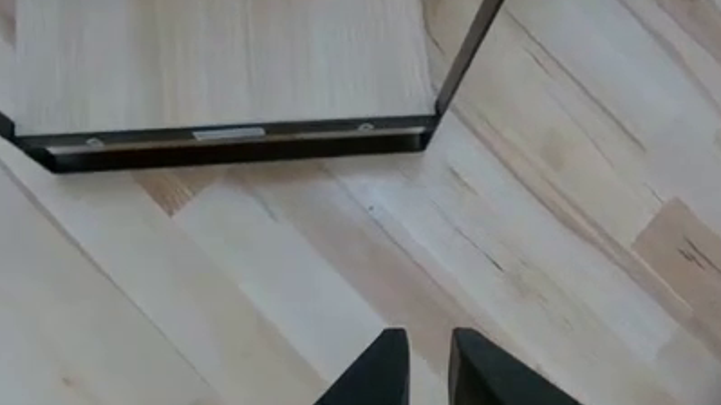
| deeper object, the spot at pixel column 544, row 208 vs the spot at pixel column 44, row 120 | The spot at pixel column 544, row 208 |
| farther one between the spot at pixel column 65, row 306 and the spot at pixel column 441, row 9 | The spot at pixel column 441, row 9 |
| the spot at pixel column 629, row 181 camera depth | 340 mm |
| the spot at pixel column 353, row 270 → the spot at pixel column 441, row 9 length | 167 mm |
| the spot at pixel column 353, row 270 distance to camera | 316 mm |
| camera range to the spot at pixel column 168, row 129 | 284 mm |
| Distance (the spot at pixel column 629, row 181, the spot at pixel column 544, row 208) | 55 mm |
